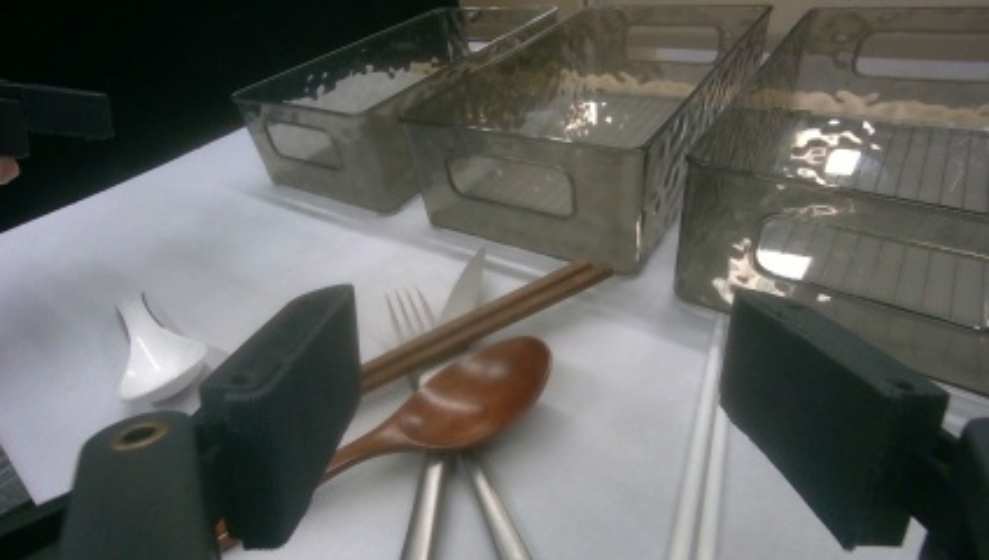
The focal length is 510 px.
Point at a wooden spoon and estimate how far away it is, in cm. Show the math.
Location: (486, 388)
Endpoints: (421, 387), (452, 448)
Apparent span = sqrt((452 - 421)^2 + (448 - 387)^2) = 68 px
Physical span ≈ 2.7 cm
Distance = focal length * physical span / apparent span = 510 * 2.7 / 68 = 20.2 cm
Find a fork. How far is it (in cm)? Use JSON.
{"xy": [414, 320], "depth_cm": 27.7}
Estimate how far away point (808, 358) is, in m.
0.07
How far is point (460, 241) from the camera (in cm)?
32.7
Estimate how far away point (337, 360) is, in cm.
8.3
